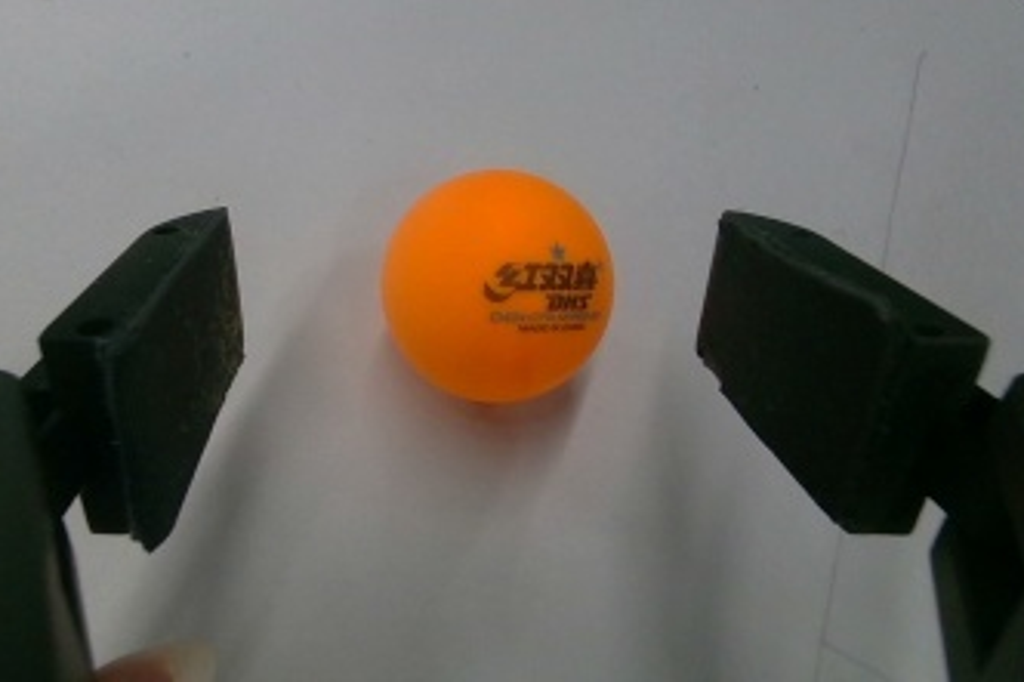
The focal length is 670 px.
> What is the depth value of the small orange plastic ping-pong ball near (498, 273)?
Estimated at 0.098 m.
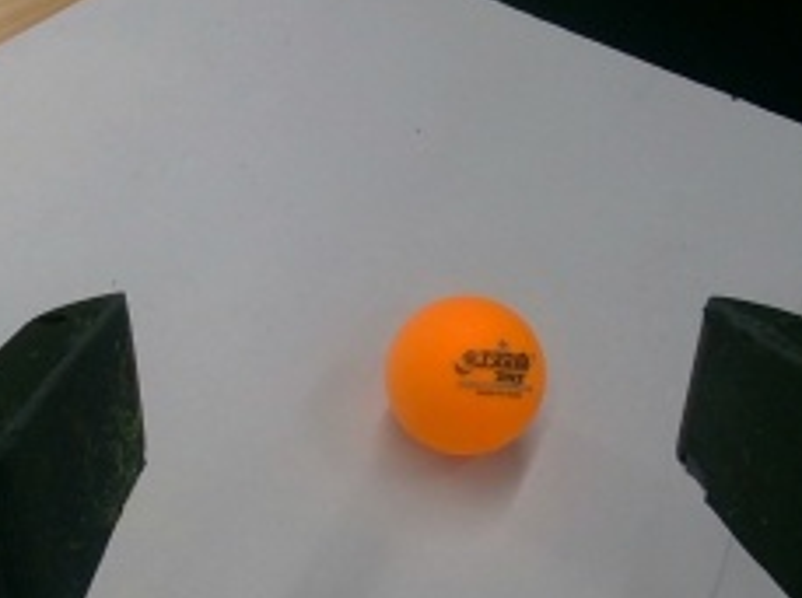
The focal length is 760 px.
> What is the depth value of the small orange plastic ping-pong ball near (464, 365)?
Estimated at 0.174 m.
